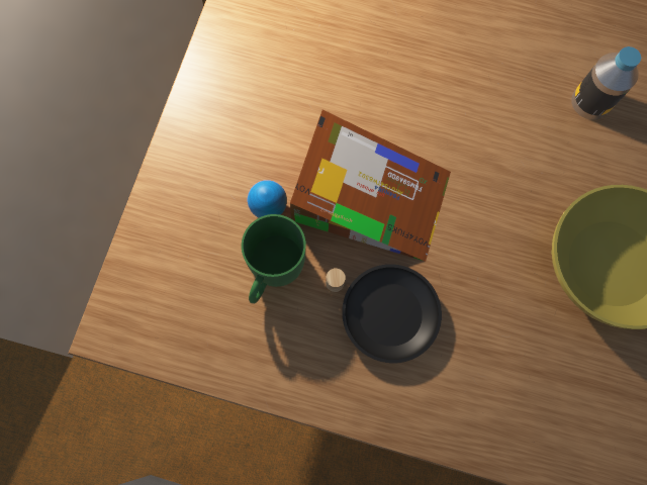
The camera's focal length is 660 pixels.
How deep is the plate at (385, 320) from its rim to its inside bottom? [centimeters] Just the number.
1.5
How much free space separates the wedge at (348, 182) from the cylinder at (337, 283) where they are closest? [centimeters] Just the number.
5.6
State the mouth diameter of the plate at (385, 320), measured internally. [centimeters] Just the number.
12.9
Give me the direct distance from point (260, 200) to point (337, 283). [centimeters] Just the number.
15.6
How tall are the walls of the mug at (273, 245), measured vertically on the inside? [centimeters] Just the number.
8.1
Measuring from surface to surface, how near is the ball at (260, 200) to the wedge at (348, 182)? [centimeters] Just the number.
1.1
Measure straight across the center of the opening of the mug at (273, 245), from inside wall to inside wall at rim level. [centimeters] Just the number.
8.0
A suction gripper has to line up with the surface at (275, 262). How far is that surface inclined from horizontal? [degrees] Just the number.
0
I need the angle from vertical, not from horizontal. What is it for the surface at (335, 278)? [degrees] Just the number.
90
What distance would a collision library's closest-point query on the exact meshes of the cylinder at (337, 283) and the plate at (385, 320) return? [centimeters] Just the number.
0.8
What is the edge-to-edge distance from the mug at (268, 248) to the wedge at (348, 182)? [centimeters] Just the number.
2.0
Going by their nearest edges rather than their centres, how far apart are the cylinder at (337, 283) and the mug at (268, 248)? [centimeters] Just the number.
3.5
